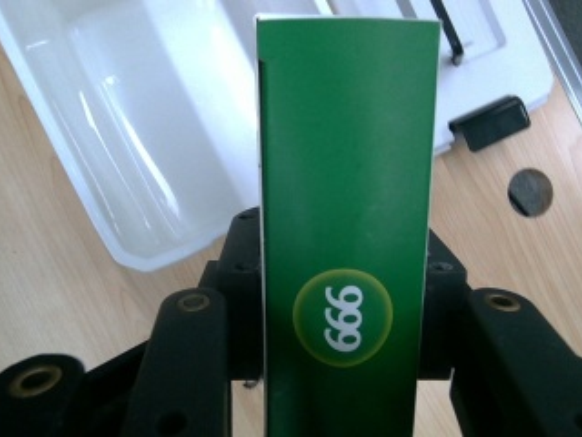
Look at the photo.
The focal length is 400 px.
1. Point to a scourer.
Not visible.
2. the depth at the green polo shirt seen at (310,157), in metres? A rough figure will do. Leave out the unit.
Not in view.
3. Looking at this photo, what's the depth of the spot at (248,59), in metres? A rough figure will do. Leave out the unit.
0.36
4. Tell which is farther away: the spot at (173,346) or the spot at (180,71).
spot at (180,71)
